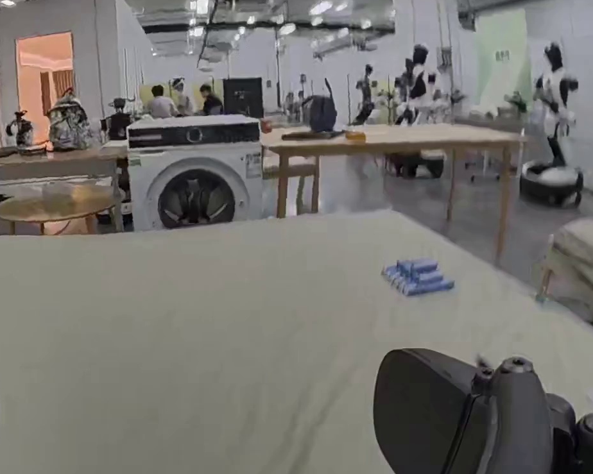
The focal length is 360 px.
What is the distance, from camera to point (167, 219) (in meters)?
1.598

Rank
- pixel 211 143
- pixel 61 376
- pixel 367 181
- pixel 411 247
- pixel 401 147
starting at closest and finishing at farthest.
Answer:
pixel 61 376
pixel 411 247
pixel 211 143
pixel 401 147
pixel 367 181

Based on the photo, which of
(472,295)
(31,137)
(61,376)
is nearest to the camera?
(61,376)

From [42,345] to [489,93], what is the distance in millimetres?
5796

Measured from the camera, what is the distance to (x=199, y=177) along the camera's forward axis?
5.204ft

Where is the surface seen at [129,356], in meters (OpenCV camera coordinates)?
(-0.253, 0.202, 0.528)

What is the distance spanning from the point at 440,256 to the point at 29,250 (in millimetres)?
1120

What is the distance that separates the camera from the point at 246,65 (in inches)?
309.98

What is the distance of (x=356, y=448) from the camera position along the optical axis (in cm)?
41.4

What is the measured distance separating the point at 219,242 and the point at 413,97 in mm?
4052

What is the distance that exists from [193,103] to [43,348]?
681.3 centimetres

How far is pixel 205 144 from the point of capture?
149.2 cm

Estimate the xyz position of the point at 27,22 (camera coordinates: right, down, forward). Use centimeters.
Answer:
(-457.5, -379.2, 436.8)

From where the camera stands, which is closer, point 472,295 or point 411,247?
point 472,295

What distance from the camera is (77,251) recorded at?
869 mm

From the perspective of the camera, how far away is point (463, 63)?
622.5cm

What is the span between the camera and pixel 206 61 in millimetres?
7784

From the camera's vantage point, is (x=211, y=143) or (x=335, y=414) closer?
(x=335, y=414)

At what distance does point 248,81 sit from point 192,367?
8.324 metres

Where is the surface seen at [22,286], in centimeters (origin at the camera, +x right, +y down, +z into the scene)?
(-60.0, 13.7, 65.6)

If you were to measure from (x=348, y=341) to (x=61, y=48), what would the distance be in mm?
7070

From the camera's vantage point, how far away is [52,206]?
5.345 feet

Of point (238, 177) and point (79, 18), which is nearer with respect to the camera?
point (238, 177)
